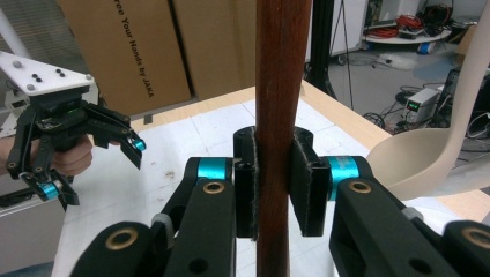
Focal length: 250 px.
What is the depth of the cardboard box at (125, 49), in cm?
162.9
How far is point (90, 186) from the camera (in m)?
0.442
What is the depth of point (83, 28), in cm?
153.2
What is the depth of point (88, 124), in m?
0.311
